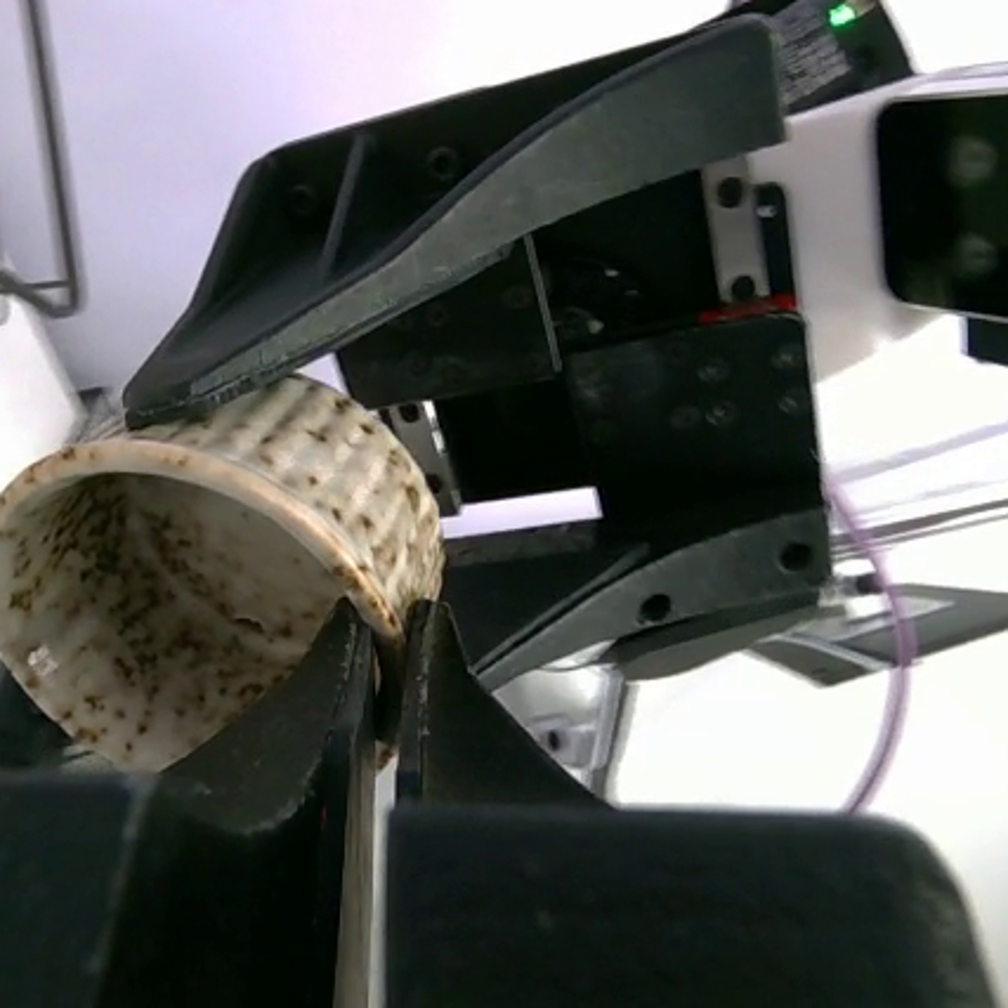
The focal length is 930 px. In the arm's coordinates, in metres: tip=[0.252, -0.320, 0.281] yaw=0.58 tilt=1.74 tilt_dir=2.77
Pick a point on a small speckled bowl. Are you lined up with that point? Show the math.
Small speckled bowl: at (164, 565)
Going straight down, the gripper lands at: (45, 706)
Error right in the image ≈ -0.012 m, ignoring height (the point only appears right of the landing spot because of the viewpoint)
Error up in the image ≈ 0.025 m
Image right, in the arm's axes = (cos(yaw), sin(yaw)) = (cos(0.58), sin(0.58)) = (0.836, 0.548)
Image up, in the arm's axes = (-sin(yaw), cos(yaw)) = (-0.548, 0.836)
Move = error right * image right + error up * image up = -0.012 * (0.836, 0.548) + 0.025 * (-0.548, 0.836) = (-0.024, 0.014) m
Goal = tip + move = (0.252, -0.320) + (-0.024, 0.014) = (0.228, -0.306) m
Length of the move = sqrt((-0.024)^2 + 0.014^2) = 0.028 m
Lined up (within 0.02 m)? 0.028 >= 0.02, so no
